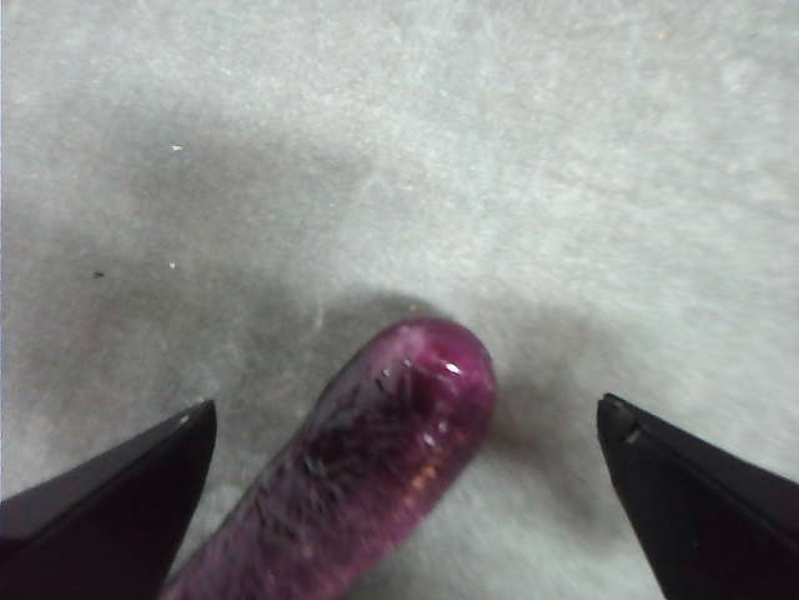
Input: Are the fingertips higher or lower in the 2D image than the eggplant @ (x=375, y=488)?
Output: In the 2D image, the fingertips appear higher than the eggplant @ (x=375, y=488).
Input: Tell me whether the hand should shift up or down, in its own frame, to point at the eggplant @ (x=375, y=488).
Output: It's down in the gripper's frame.
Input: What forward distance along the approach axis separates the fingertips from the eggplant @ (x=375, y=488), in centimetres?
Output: 0.6cm ahead.
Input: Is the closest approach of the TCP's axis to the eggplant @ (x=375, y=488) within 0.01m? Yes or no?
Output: no
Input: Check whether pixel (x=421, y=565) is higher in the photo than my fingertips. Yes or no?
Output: No.
